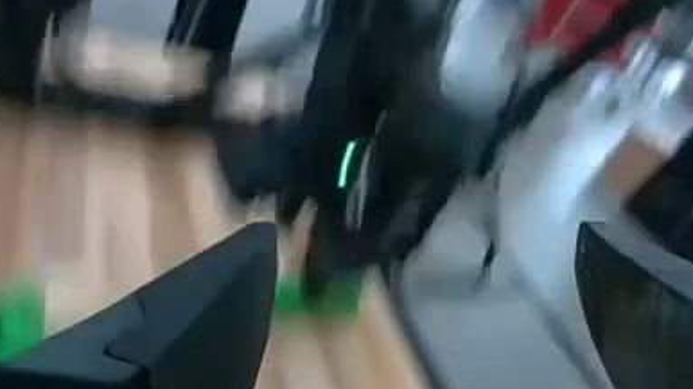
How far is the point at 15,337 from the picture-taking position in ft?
1.20

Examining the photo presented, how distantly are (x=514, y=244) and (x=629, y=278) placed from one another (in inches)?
100.81

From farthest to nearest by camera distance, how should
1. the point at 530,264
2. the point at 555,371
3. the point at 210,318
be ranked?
the point at 530,264
the point at 555,371
the point at 210,318

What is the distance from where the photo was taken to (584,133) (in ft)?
13.93

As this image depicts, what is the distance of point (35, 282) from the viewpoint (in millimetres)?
442

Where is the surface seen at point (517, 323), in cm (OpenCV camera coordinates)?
(62.5, 46.7, 211.9)

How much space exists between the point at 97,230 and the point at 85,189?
0.05 metres

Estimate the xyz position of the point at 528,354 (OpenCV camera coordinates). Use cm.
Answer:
(63.1, 54.9, 201.8)

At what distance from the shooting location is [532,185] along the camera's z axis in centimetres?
312.8

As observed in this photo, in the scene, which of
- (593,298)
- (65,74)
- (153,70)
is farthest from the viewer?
(153,70)

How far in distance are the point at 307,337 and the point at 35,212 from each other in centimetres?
24.8

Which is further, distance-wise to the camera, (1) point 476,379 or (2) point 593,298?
(1) point 476,379

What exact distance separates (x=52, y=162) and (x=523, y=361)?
5.828ft

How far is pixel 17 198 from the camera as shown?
0.49m

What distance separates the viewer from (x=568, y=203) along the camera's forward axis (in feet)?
10.31

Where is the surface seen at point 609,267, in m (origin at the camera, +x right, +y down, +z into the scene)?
(0.042, 0.012, 0.092)

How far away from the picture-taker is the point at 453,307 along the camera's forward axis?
79.95 inches

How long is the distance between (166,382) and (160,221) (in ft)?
1.64

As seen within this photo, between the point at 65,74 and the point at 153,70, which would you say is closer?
the point at 65,74

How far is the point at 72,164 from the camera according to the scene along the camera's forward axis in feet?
1.80

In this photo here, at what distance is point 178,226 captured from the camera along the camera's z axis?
548 millimetres

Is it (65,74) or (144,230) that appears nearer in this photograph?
(144,230)

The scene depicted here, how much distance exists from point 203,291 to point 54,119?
0.58 m
